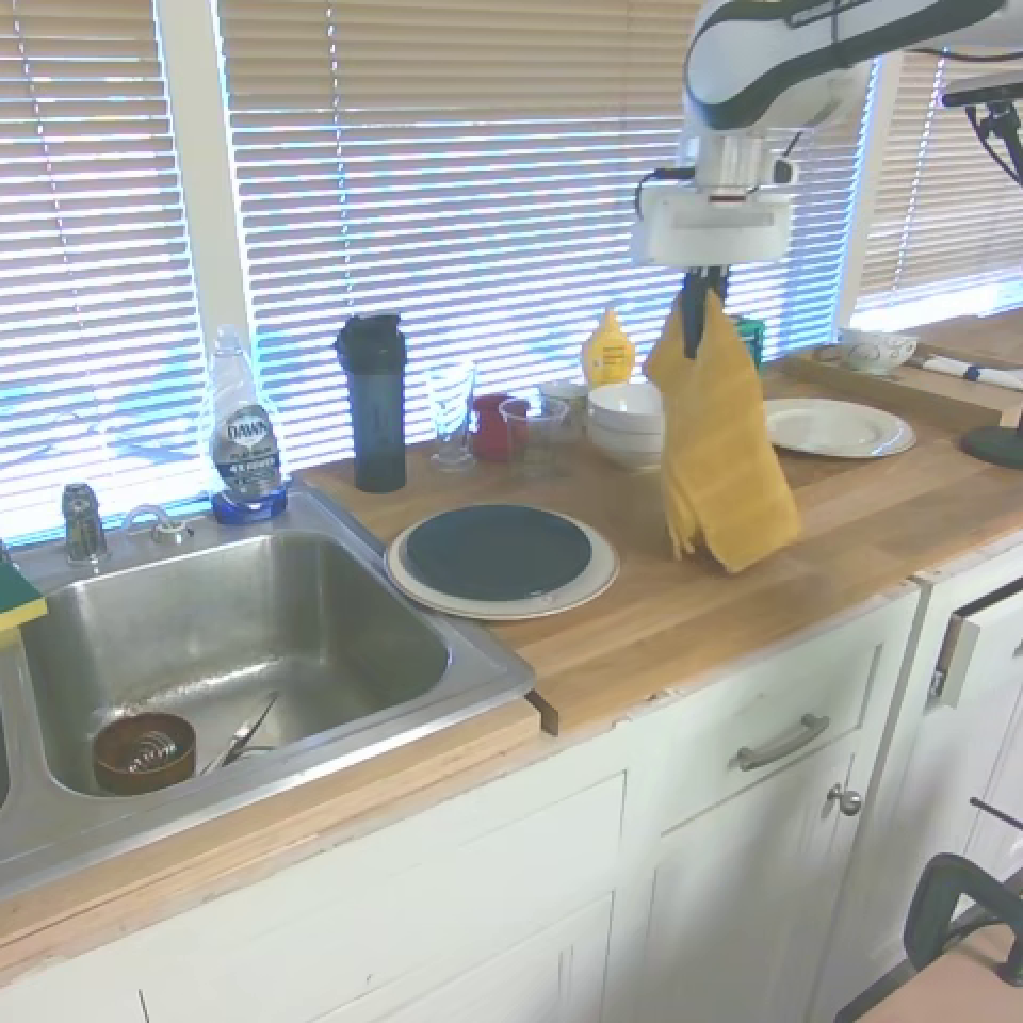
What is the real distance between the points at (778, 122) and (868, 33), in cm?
12.5
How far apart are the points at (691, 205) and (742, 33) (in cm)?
18.6
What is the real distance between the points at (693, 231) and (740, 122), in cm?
15.2
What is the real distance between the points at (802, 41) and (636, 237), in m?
0.234
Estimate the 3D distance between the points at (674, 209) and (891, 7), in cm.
26.4
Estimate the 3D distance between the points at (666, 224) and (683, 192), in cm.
3.6
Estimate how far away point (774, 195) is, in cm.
89.7
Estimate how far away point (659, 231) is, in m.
0.863
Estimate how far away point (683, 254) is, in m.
0.884
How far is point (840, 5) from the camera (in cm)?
64.5
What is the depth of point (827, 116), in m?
0.778
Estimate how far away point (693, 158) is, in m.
0.859
